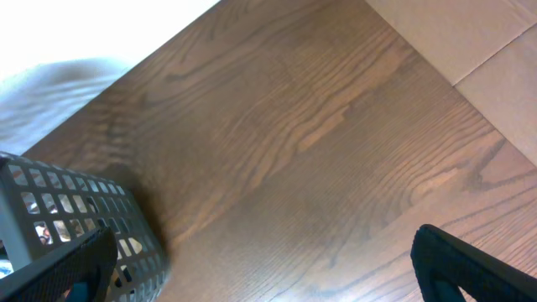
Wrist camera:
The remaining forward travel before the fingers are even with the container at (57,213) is 17.0 centimeters.
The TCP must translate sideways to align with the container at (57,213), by 23.2 centimeters left.
